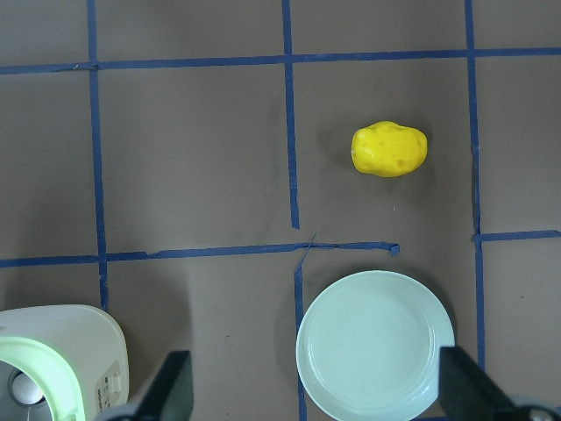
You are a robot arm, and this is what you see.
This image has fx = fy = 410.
Question: What depth does the camera see the point at column 535, row 197 at?
A: 1376 millimetres
B: 534 millimetres
C: 333 millimetres
D: 857 millimetres
Answer: B

Question: How far is the point at column 69, row 43 from where the picture was taken?
A: 948 millimetres
B: 502 millimetres
C: 266 millimetres
Answer: B

Question: distance the point at column 409, row 338 and the point at column 69, row 43
A: 1216 millimetres
B: 833 millimetres
C: 571 millimetres
D: 1774 millimetres
Answer: C

Question: Report the depth value at the point at column 491, row 217.
A: 533 millimetres
B: 274 millimetres
Answer: A

Question: Determine whether the point at column 514, row 59 is positioned at a distance of less than 900 millimetres from the camera.
A: Yes
B: No
Answer: A

